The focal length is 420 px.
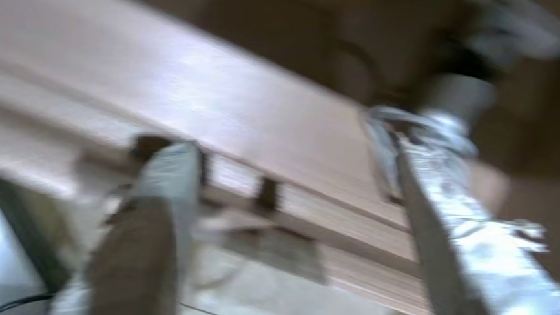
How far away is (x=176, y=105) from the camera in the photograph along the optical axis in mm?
375

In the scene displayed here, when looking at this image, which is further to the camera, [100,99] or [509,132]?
[509,132]

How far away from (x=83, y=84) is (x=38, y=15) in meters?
0.064

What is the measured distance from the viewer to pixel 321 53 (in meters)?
0.402

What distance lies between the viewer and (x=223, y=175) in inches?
15.46

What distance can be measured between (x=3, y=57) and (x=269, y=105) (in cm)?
22.8

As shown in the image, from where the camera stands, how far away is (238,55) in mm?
384

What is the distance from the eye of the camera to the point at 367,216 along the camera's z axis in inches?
16.89

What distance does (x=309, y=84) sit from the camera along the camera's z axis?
402mm

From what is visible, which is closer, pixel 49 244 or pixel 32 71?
pixel 32 71

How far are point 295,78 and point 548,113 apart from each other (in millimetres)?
290

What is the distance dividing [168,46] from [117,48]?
4.3 centimetres

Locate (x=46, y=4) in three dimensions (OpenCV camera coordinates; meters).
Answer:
(-0.193, -0.126, 0.340)

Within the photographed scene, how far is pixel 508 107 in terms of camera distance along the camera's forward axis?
0.457 meters

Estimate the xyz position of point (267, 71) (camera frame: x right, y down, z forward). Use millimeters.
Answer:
(-13, -79, 392)

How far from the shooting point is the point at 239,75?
1.268ft

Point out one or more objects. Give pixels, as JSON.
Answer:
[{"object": "white hair dryer", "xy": [495, 50]}]
